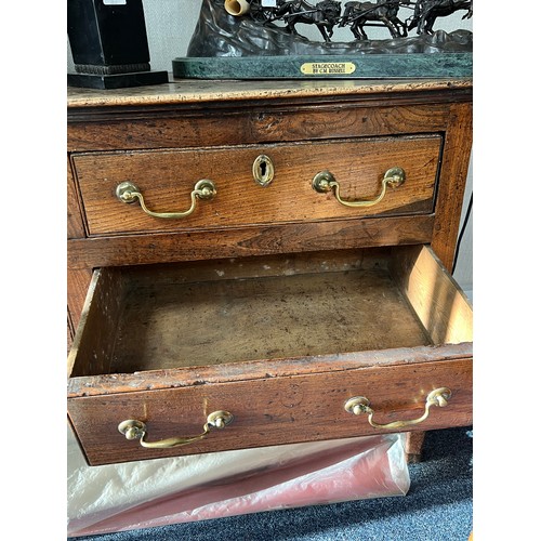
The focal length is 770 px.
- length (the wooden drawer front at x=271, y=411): 15.7 in.
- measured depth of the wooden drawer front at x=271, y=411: 30.9 in.
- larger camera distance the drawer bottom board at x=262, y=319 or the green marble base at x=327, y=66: The drawer bottom board.
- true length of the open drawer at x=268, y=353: 18.6 in.
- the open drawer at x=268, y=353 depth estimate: 38.0 in.
